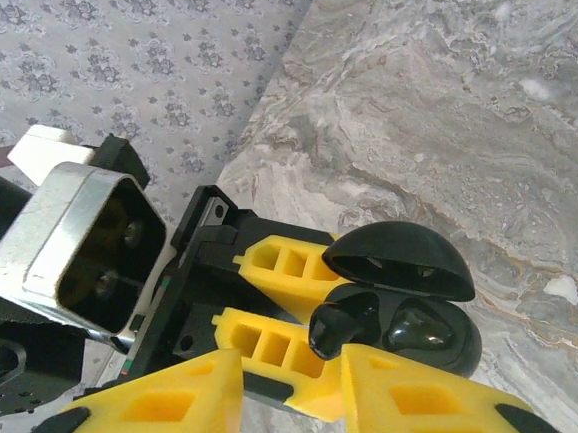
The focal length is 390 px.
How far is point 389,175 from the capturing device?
1.370 ft

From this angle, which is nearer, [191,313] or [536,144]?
[191,313]

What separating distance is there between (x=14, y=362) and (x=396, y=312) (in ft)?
0.64

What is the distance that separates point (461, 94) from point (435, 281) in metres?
0.34

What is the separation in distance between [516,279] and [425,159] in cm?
14.8

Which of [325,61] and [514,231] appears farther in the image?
[325,61]

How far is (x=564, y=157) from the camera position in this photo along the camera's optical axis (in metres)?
0.30

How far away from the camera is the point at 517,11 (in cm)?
38.3

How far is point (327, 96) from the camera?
1.783ft

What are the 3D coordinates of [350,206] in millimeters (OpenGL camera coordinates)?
(69, 11, -440)

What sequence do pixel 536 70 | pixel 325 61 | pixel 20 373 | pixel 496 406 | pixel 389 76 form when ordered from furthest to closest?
pixel 325 61, pixel 389 76, pixel 536 70, pixel 20 373, pixel 496 406

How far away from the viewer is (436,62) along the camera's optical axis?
0.43m

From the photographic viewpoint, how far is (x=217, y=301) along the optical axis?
0.541 ft

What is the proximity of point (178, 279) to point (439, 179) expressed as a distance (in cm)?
29.6

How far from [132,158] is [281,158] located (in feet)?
1.38

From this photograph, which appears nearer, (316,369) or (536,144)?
(316,369)

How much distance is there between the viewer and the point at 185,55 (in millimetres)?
630

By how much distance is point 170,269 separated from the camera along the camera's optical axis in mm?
160

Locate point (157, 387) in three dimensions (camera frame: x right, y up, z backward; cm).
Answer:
(-2.4, -3.1, -7.1)

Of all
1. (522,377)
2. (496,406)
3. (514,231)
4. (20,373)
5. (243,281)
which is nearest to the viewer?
(496,406)

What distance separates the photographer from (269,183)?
562 millimetres

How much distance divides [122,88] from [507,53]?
1.686ft

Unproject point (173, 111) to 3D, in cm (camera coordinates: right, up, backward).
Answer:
(-19.2, 17.4, -64.7)
